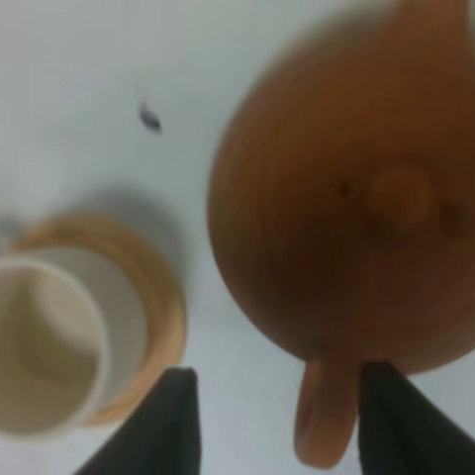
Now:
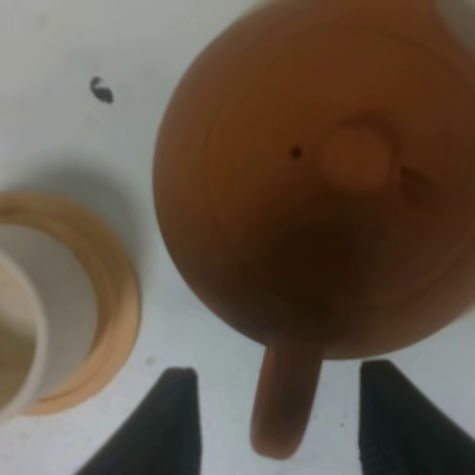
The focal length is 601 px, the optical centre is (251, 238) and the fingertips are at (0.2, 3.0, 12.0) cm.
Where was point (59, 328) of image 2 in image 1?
[120, 344]
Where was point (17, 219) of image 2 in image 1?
[75, 241]
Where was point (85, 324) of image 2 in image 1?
[138, 341]
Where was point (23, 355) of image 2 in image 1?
[82, 370]
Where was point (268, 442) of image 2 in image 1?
[312, 452]
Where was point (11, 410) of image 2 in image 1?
[74, 421]
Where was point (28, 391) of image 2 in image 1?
[91, 404]
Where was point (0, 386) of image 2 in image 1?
[62, 400]
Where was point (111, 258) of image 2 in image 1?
[159, 279]
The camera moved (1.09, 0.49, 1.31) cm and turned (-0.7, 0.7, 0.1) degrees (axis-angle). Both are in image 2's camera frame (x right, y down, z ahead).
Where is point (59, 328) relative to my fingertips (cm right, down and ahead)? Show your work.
Same point in image 1: (120, 344)
Lens distortion: small
With the camera's turn undone = (120, 344) rotated by (0.7, -0.7, -0.1) degrees = (113, 337)
Disparity in x = 113 - 59 = 54 px
Pixels from centre = 113 - 251 = -138 px
Depth = (focal length * move right - pixels from centre * move ahead) / disparity = (601 * 1.09 - (-138) * 1.31) / 54 = (655.09 - (-180.78)) / 54 = 835.87 / 54 = 15.5 cm
Right of the camera = (x - centre x) * depth / focal length = (59 - 251) * 15.5 / 601 = -5.0 cm
Down from the camera = (y - centre y) * depth / focal length = (328 - 238) * 15.5 / 601 = 2.3 cm
Offset = (right, down, depth) - fingertips = (-5.0, 2.3, 15.5) - (0.2, 3.0, 12.0) = (-5.2, -0.7, 3.5) cm
Between the fingers? no
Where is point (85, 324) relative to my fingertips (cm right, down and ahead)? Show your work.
Same point in image 1: (138, 341)
Lens distortion: small
With the camera's turn undone = (138, 341) rotated by (0.7, -0.7, -0.1) degrees = (131, 334)
Disparity in x = 131 - 85 = 46 px
Pixels from centre = 131 - 251 = -120 px
Depth = (focal length * move right - pixels from centre * move ahead) / disparity = (601 * 1.09 - (-120) * 1.31) / 46 = (655.09 - (-157.2)) / 46 = 812.29 / 46 = 17.7 cm
Right of the camera = (x - centre x) * depth / focal length = (85 - 251) * 17.7 / 601 = -4.9 cm
Down from the camera = (y - centre y) * depth / focal length = (324 - 238) * 17.7 / 601 = 2.5 cm
Offset = (right, down, depth) - fingertips = (-4.9, 2.5, 17.7) - (0.2, 3.0, 12.0) = (-5.1, -0.5, 5.7) cm
Between the fingers? no
